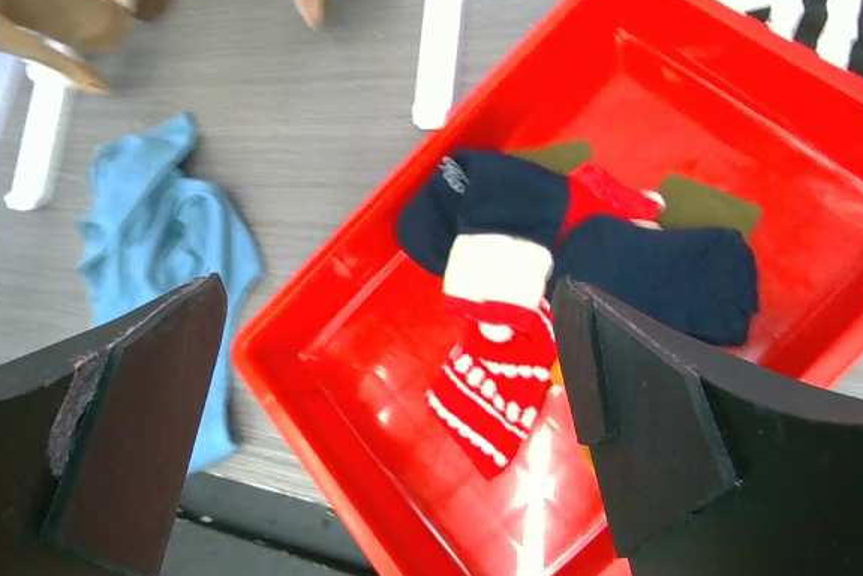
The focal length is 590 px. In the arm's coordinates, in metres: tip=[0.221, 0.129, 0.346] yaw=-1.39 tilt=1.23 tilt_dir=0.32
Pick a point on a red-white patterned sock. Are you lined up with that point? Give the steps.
Red-white patterned sock: pixel (489, 390)
Where the gripper would land if it went straight down: (542, 376)
Error right in the image ≈ -0.040 m
Error up in the image ≈ -0.008 m
Image right, in the arm's axes = (cos(yaw), sin(yaw)) = (cos(-1.39), sin(-1.39)) = (0.180, -0.984)
Image up, in the arm's axes = (-sin(yaw), cos(yaw)) = (0.984, 0.180)
Move = error right × image right + error up × image up = -0.040 × (0.180, -0.984) + (-0.008) × (0.984, 0.180) = (-0.015, 0.038) m
Goal = tip + move = (0.221, 0.129) + (-0.015, 0.038) = (0.206, 0.167) m
Distance to move = √((-0.015)² + 0.038²) = 0.041 m
Lined up (within 0.02 m)? 0.041 ≥ 0.02, so no
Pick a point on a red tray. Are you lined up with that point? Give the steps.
Red tray: pixel (642, 68)
Where the gripper would land if it went straight down: (542, 376)
Error right in the image ≈ 0.095 m
Error up in the image ≈ 0.249 m
Image right, in the arm's axes = (cos(yaw), sin(yaw)) = (cos(-1.39), sin(-1.39)) = (0.180, -0.984)
Image up, in the arm's axes = (-sin(yaw), cos(yaw)) = (0.984, 0.180)
Move = error right × image right + error up × image up = 0.095 × (0.180, -0.984) + 0.249 × (0.984, 0.180) = (0.262, -0.049) m
Goal = tip + move = (0.221, 0.129) + (0.262, -0.049) = (0.483, 0.080) m
Distance to move = √(0.262² + (-0.049)²) = 0.267 m
Lined up (within 0.02 m)? 0.267 ≥ 0.02, so no
